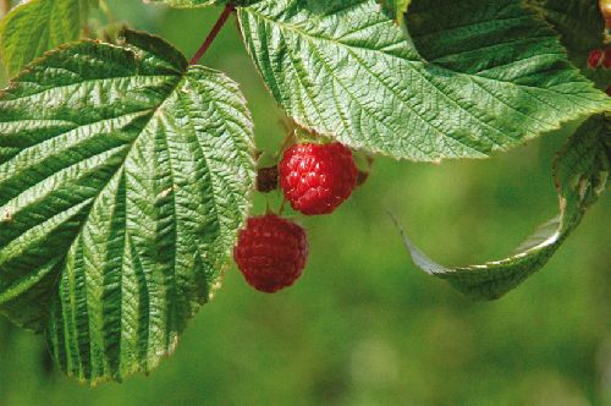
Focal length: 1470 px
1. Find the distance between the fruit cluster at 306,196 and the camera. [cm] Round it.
About 35 centimetres
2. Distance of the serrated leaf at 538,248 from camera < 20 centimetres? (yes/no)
No
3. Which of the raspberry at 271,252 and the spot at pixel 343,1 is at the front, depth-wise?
The spot at pixel 343,1
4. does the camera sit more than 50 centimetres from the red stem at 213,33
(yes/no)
No
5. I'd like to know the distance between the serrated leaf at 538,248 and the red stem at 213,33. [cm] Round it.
About 9 centimetres
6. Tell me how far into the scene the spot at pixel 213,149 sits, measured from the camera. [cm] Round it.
About 33 centimetres
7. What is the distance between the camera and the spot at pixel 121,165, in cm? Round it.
About 33 centimetres
